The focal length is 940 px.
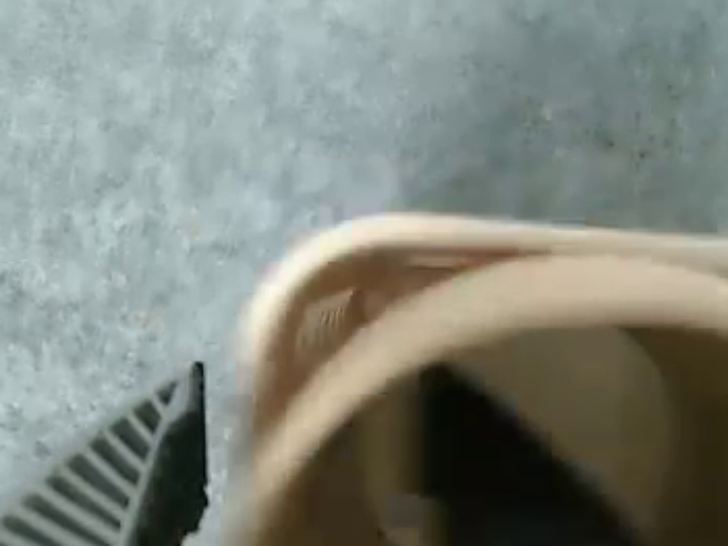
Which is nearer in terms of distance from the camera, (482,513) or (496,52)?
(482,513)

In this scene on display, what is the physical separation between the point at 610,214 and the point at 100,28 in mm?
141

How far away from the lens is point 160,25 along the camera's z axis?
23.2 centimetres

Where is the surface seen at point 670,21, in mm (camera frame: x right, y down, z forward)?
(77, -64, 244)

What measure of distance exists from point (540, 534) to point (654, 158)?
17.3 cm

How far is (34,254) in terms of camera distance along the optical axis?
9.54 inches

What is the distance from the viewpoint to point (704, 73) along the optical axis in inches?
9.76

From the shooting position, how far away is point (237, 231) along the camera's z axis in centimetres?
24.8

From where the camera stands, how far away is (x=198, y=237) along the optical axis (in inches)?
9.72

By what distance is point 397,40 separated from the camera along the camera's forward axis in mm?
239

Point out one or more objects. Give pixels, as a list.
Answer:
- cups (617,335)

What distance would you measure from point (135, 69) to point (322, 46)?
4.8 centimetres

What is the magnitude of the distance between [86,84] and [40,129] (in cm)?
1.7

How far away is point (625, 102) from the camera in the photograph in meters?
0.248

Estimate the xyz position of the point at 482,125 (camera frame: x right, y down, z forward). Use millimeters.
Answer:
(30, -38, 246)

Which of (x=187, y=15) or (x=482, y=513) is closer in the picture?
(x=482, y=513)

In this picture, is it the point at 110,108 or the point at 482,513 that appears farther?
the point at 110,108

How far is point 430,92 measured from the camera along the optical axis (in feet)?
0.796
